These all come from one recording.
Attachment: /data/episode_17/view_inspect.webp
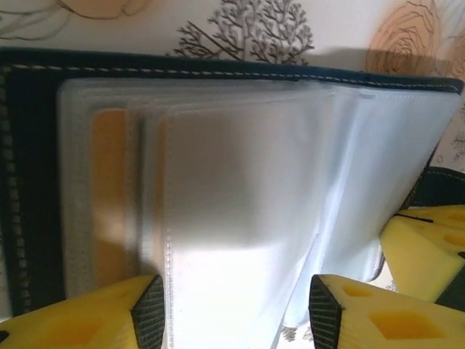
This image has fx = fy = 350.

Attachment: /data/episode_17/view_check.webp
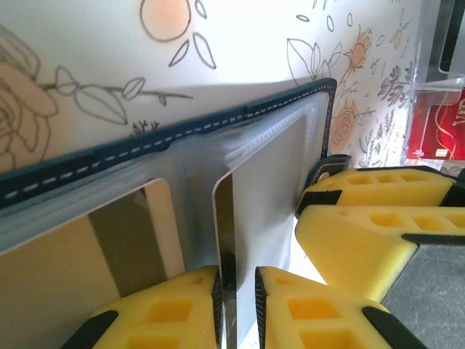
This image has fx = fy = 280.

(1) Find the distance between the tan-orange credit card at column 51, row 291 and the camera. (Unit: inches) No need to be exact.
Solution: About 2 inches
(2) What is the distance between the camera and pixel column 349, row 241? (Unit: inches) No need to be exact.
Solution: About 4 inches
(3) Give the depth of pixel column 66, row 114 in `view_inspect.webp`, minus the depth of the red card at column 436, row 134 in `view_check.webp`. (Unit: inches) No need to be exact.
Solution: -7 inches
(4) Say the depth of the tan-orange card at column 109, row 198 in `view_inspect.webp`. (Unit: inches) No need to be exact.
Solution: About 3 inches
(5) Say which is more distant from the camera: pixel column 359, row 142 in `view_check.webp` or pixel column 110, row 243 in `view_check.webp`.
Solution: Pixel column 359, row 142 in `view_check.webp`
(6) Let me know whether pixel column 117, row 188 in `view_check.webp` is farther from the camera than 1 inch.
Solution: Yes
